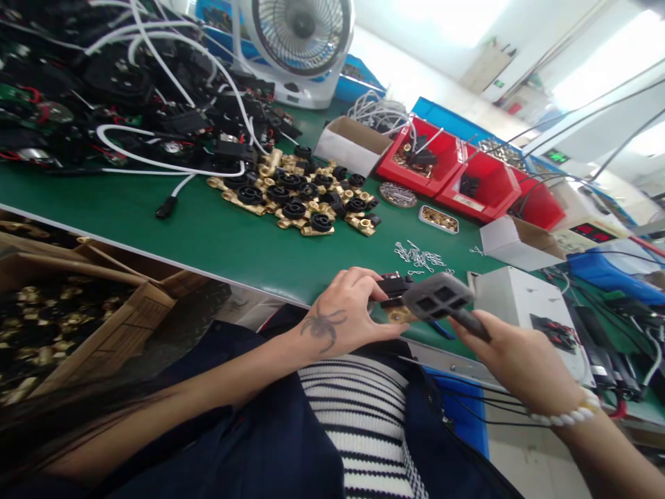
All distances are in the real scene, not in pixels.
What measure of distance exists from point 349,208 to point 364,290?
0.744 ft

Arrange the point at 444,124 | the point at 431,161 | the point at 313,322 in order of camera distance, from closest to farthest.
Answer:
the point at 313,322
the point at 431,161
the point at 444,124

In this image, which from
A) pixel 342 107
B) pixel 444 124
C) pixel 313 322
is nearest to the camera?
pixel 313 322

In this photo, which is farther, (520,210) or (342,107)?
(342,107)

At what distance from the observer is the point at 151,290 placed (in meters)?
0.474

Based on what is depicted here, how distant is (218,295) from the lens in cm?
74.7

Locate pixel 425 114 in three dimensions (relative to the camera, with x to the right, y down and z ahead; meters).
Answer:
(0.377, -0.717, 0.898)

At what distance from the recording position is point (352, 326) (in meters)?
0.198

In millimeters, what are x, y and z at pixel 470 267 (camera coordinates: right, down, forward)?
(285, 49, 433)

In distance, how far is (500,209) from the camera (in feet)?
1.670

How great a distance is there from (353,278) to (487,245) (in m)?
0.428

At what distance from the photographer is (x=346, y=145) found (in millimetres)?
450

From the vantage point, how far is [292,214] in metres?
0.324

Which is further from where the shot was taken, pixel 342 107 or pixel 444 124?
pixel 444 124

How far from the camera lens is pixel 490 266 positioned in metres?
0.457

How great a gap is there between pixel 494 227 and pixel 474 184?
0.240 m

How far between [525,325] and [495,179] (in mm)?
534

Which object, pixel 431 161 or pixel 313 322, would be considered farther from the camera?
pixel 431 161

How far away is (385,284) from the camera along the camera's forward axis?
0.854ft

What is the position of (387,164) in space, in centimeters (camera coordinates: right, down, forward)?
(12.1, -24.6, 48.6)

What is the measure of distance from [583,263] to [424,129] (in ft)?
2.065

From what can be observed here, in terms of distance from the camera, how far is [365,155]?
0.455m

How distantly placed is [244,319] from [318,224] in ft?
1.180
